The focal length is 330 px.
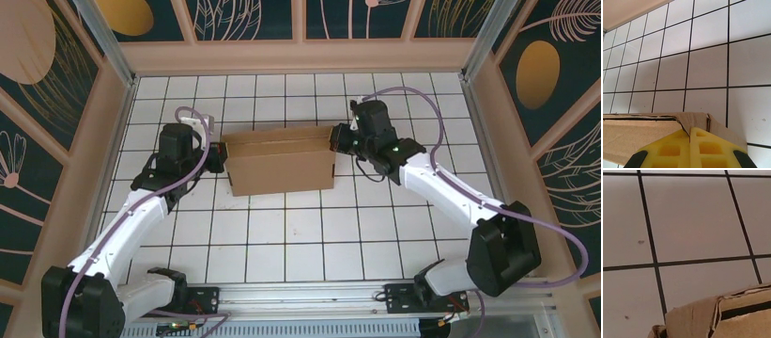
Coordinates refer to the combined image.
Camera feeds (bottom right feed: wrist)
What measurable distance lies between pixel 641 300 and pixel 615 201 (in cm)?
10.0

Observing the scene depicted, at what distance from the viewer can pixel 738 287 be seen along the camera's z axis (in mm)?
312

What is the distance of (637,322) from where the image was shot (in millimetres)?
270

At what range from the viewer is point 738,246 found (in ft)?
1.091

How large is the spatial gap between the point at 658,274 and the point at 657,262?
1.2 cm

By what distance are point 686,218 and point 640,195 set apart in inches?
1.98

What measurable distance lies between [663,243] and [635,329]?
84 millimetres

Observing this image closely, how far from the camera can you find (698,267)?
30.9 cm

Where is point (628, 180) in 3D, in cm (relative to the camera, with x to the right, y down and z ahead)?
(-5.8, -7.3, 32.8)

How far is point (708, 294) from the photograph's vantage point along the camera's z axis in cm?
30.0

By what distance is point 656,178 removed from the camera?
339 millimetres

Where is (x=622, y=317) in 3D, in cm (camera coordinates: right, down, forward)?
(-5.2, 5.1, 26.8)

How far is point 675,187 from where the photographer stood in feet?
1.118

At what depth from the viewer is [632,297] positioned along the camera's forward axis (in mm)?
278

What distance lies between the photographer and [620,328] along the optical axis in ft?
0.866

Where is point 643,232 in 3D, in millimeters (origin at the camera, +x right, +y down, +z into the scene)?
(-40, -19, 307)
